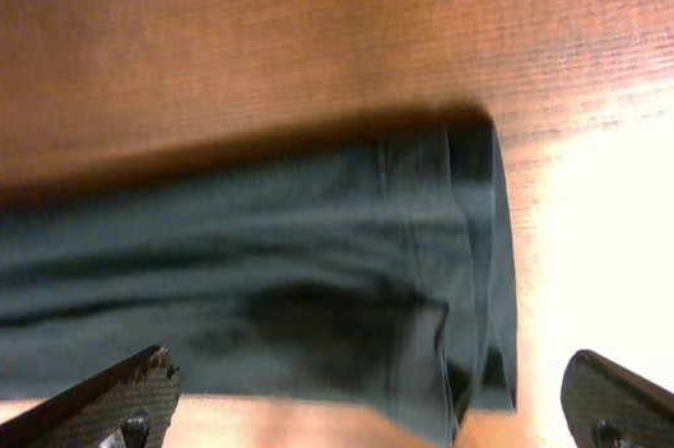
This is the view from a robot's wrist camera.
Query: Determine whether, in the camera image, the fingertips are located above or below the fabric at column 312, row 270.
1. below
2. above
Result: 1
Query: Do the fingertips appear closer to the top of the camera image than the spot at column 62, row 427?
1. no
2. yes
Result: 2
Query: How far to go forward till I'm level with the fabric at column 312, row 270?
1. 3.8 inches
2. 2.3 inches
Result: 1
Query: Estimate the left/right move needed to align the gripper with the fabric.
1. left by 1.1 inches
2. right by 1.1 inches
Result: 1
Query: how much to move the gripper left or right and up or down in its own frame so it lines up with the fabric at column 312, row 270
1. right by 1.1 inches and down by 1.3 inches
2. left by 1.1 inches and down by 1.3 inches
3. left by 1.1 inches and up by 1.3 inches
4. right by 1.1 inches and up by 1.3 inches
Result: 2
